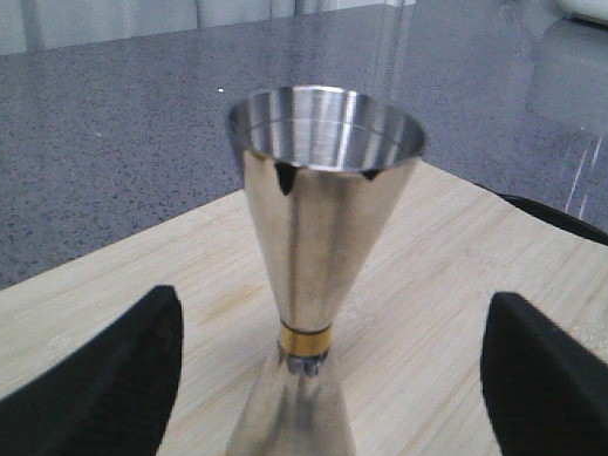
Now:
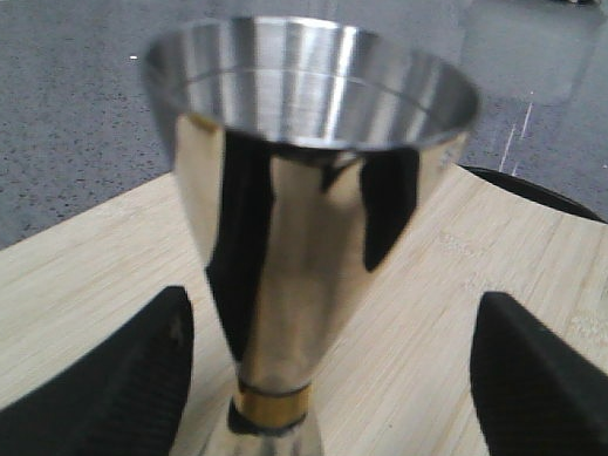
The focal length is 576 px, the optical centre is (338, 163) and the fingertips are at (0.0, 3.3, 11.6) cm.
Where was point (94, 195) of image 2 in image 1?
[186, 203]
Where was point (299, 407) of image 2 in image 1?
[321, 345]
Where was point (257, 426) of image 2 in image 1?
[291, 353]
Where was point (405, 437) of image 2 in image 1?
[415, 399]
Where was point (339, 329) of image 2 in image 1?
[342, 286]
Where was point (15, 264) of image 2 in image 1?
[126, 253]
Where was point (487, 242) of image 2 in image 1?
[508, 259]
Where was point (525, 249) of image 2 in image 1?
[542, 267]
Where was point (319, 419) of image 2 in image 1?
[346, 379]
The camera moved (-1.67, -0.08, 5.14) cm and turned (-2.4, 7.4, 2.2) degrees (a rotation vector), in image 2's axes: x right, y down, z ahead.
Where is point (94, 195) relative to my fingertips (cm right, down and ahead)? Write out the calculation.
Same point in image 1: (186, 203)
Lens distortion: small, but the point shifts too little to triangulate reliably
Estimated depth ≈ 27.6 cm
Right of the camera = (x - centre x) × depth / focal length = (94 - 338) × 27.6 / 576 = -11.7 cm
Down from the camera = (y - centre y) × depth / focal length = (195 - 163) × 27.6 / 576 = 1.5 cm
Offset = (right, down, depth) - fingertips = (-11.7, 1.5, 27.6) - (0.0, 3.3, 11.6) = (-11.7, -1.8, 16.0) cm
Is that point where the fingertips would close? no
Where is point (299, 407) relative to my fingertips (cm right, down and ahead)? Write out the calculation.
Same point in image 1: (321, 345)
Lens distortion: small
With the camera's turn undone = (321, 345) rotated by (2.4, -7.4, -2.2) degrees = (253, 323)
Parallax in y = 323 - 407 = -84 px
Pixels from centre = 323 - 163 = 160 px
Depth = (focal length × move down - pixels from centre × move ahead) / parallax = (576 × (-0.08) - 160 × 5.14) / (-84) = (-46.08 - 822.4) / (-84) = -868.48 / (-84) = 10.3 cm
Right of the camera = (x - centre x) × depth / focal length = (299 - 338) × 10.3 / 576 = -0.7 cm
Down from the camera = (y - centre y) × depth / focal length = (407 - 163) × 10.3 / 576 = 4.4 cm
Offset = (right, down, depth) - fingertips = (-0.7, 4.4, 10.3) - (0.0, 3.3, 11.6) = (-0.7, 1.1, -1.3) cm
Is that point where the fingertips would close? yes
